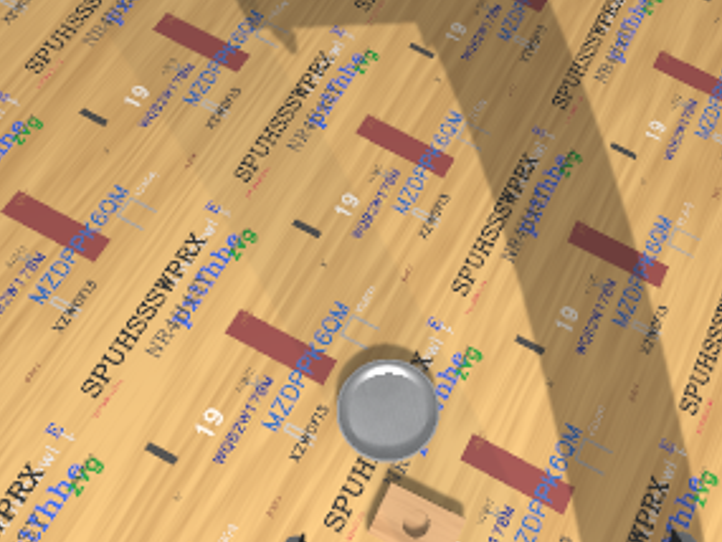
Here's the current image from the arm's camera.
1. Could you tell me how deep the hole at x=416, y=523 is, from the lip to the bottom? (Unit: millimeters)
6 millimetres.
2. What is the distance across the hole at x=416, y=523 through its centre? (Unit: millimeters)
19 millimetres.
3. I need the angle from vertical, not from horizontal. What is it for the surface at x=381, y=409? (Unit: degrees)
90 deg.
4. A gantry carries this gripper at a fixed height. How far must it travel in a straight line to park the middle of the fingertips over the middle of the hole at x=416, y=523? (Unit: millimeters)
5 millimetres.
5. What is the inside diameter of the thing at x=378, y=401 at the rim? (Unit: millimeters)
73 millimetres.
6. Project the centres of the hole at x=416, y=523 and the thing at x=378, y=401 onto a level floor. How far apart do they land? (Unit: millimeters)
83 millimetres.
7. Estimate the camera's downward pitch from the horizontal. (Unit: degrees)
69 deg.
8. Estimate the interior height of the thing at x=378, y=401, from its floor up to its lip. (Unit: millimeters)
10 millimetres.
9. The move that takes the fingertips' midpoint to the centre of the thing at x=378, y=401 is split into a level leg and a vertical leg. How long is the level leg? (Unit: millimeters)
79 millimetres.
